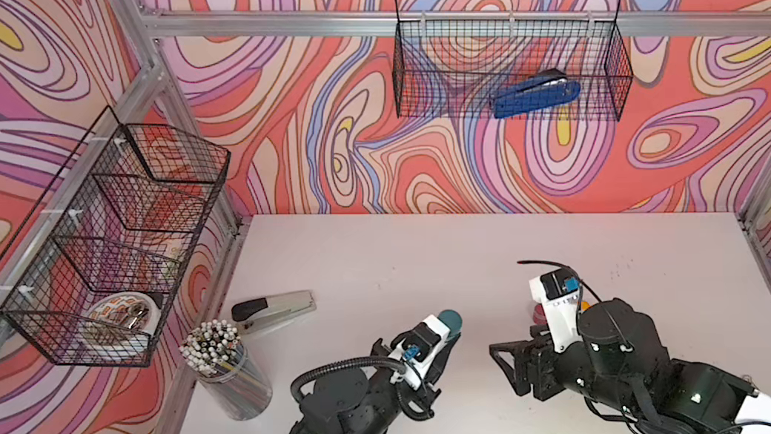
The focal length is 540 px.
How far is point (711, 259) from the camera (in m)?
1.154
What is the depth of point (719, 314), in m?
1.062
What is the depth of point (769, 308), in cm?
108.3
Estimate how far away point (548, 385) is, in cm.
62.6
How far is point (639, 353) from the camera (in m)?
0.504
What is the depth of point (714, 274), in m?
1.133
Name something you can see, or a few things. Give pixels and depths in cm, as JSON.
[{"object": "grey stapler", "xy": [285, 307], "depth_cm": 104.9}]
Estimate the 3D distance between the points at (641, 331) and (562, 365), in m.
0.133
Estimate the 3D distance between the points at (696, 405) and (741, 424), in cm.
4.0
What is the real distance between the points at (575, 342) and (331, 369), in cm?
23.5
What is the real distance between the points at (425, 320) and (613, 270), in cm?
63.2
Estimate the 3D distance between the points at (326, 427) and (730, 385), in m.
0.394
